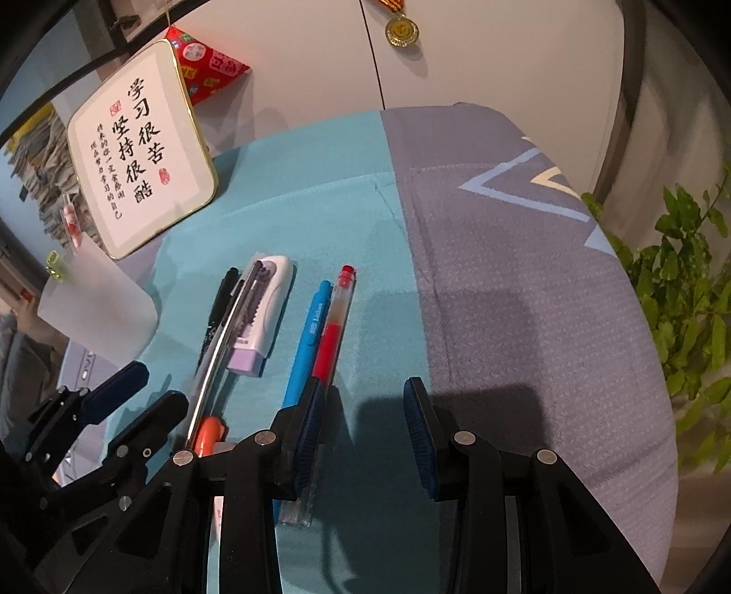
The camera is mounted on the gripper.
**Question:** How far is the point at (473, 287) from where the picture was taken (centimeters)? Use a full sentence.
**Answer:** The point at (473, 287) lies at roughly 14.7 cm from the camera.

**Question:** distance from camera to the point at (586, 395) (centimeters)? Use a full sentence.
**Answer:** The z-distance from the camera to the point at (586, 395) is 10.2 cm.

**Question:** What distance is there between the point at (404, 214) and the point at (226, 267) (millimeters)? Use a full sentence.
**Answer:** From the point at (404, 214) to the point at (226, 267) it is 138 mm.

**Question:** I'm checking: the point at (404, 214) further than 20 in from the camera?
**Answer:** nope

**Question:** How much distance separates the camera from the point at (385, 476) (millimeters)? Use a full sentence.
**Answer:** The distance between the lens and the point at (385, 476) is 107 mm.

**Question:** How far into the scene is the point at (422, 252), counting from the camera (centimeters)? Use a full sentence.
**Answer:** The point at (422, 252) is at a depth of 16.5 cm.

